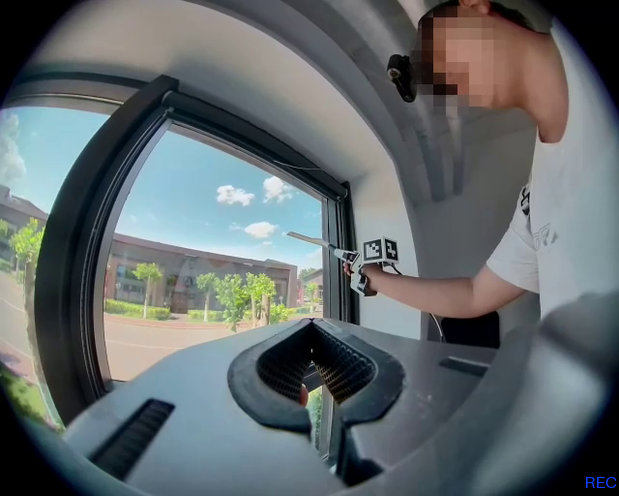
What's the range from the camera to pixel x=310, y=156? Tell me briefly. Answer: Looking through the camera, pixel x=310, y=156 is about 24.6 inches away.
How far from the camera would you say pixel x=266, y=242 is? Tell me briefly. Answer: The range from the camera to pixel x=266, y=242 is 19.5 inches.
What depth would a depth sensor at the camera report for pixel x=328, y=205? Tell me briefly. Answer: In this image, the depth of pixel x=328, y=205 is roughly 30.0 inches.
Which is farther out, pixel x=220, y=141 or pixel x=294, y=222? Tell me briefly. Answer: Of the two, pixel x=220, y=141 and pixel x=294, y=222, the farther is pixel x=294, y=222.
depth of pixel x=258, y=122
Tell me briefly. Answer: The z-distance from the camera to pixel x=258, y=122 is 17.5 inches.
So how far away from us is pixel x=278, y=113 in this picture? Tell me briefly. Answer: Looking through the camera, pixel x=278, y=113 is about 16.3 inches away.
